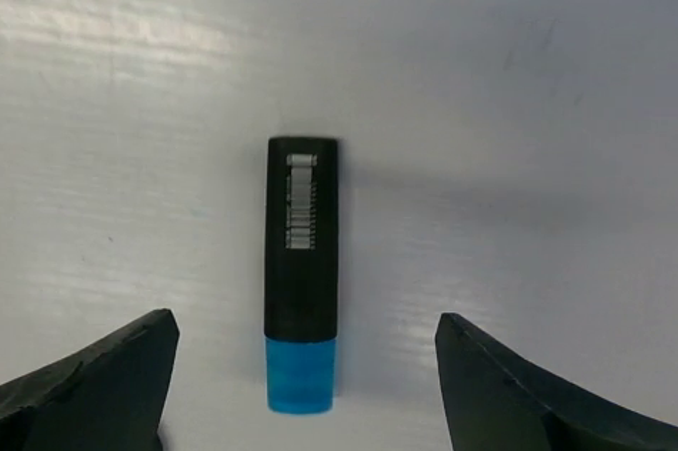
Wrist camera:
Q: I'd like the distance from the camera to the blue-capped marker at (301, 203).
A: Approx. 19 cm
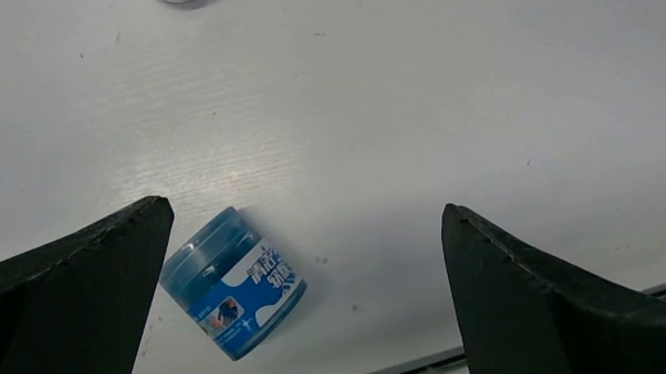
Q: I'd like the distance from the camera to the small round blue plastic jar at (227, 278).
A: Approx. 28 cm
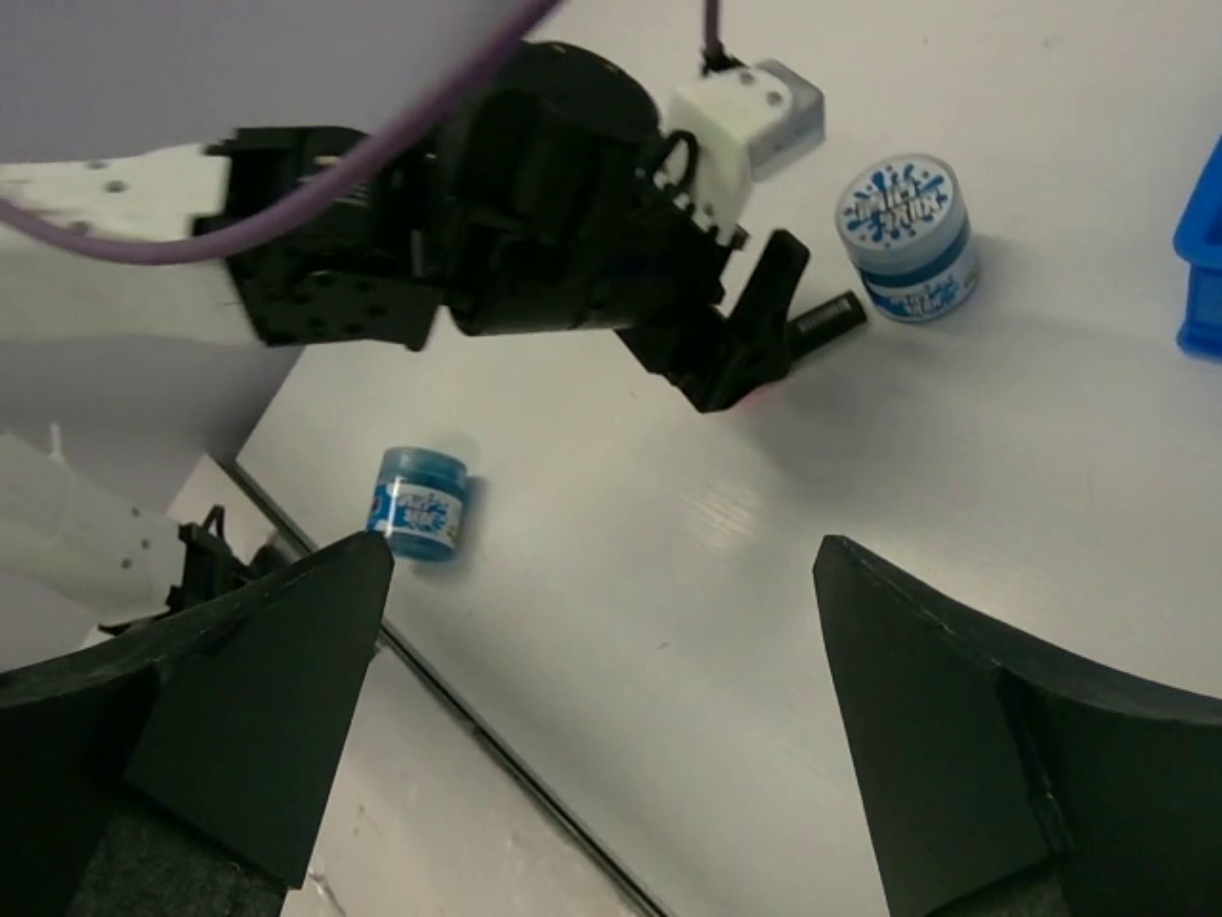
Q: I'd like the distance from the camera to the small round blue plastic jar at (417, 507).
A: Approx. 52 cm
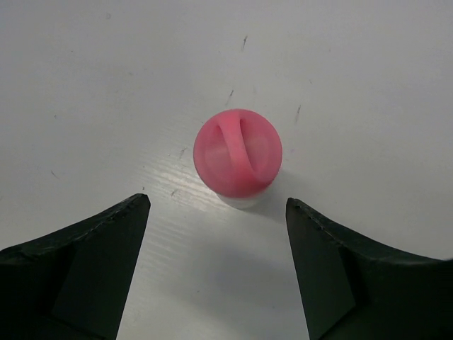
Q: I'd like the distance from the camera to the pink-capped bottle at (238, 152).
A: Approx. 12 cm
